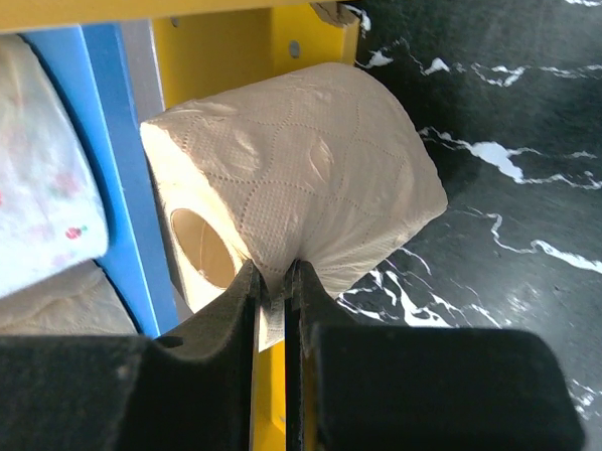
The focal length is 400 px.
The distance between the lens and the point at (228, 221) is 5.1 inches.
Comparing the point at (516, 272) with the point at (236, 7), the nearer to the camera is the point at (236, 7).
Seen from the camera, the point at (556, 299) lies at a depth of 7.9 inches.
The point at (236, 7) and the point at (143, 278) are 4.9 inches apart.
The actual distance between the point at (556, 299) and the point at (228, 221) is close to 6.9 inches.
